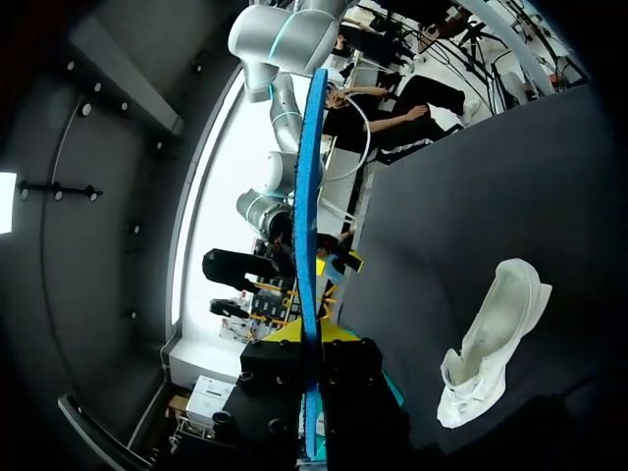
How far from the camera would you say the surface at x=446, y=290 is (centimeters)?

36.5

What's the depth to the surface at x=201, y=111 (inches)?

97.6

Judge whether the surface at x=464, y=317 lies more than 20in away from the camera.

nope

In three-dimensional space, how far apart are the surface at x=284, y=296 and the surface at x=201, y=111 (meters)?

3.158

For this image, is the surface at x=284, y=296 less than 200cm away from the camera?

nope

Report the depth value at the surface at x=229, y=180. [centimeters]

299.5

